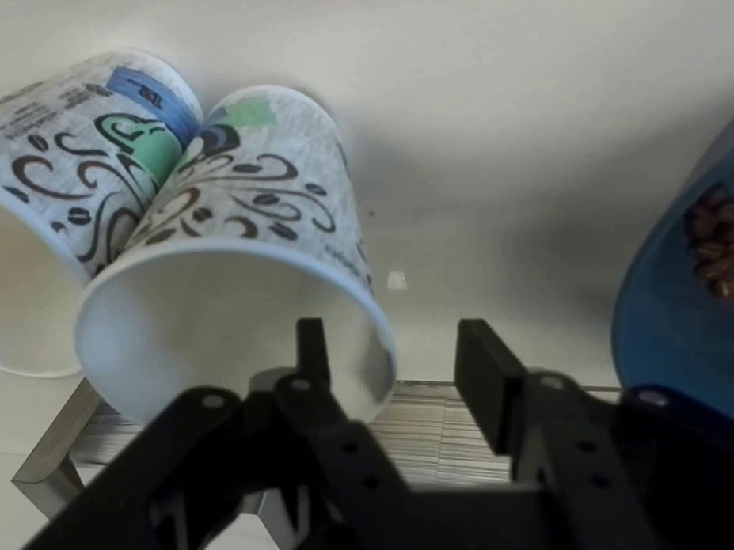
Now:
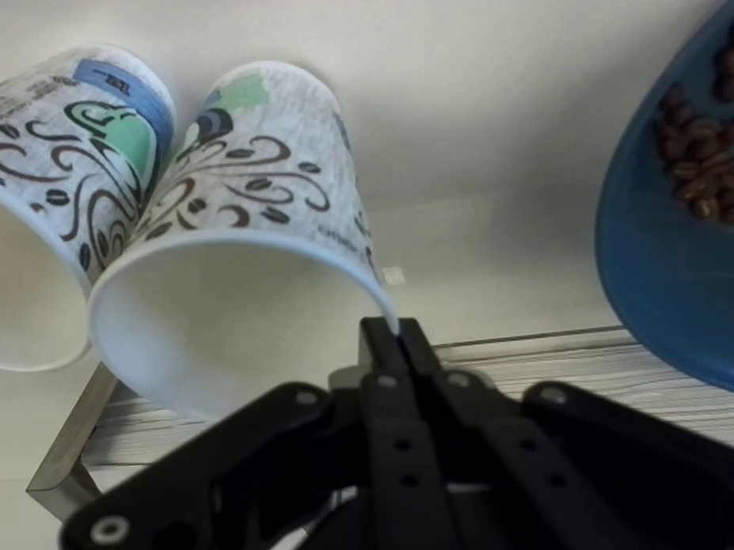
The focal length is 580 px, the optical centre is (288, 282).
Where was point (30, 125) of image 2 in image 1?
[59, 137]
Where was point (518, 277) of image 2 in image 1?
[526, 328]
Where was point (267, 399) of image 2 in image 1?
on the gripper
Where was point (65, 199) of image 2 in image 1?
[86, 218]
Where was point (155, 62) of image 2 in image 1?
[190, 74]
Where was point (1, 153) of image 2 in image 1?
[28, 167]
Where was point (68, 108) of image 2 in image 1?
[99, 120]
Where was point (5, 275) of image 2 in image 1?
[15, 274]
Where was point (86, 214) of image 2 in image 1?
[106, 234]
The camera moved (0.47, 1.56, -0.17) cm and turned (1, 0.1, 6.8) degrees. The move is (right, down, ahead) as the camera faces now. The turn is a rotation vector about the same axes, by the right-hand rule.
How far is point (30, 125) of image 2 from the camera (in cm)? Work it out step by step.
Match in image 1: (59, 137)
Lens distortion: small
Corrected for the turn = (59, 137) rotated by (-1, -0.1, -6.8) degrees = (44, 176)
Shift in y = 176 − 125 = 51 px
Pixels from centre = 176 − 282 = -106 px
Depth = (focal length × move down − pixels from centre × move ahead) ÷ shift = (580 × 1.56 − (-106) × (-0.17)) ÷ 51 = (904.8 − 18.02) ÷ 51 = 886.78 ÷ 51 = 17.4 cm
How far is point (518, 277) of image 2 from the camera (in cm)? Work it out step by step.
Match in image 1: (526, 328)
Lens distortion: small
Corrected for the turn = (526, 328) rotated by (-1, -0.1, -6.8) degrees = (529, 310)
Shift in y = 310 − 277 = 33 px
Pixels from centre = 310 − 282 = 28 px
Depth = (focal length × move down − pixels from centre × move ahead) ÷ shift = (580 × 1.56 − 28 × (-0.17)) ÷ 33 = (904.8 − (-4.76)) ÷ 33 = 909.56 ÷ 33 = 27.6 cm
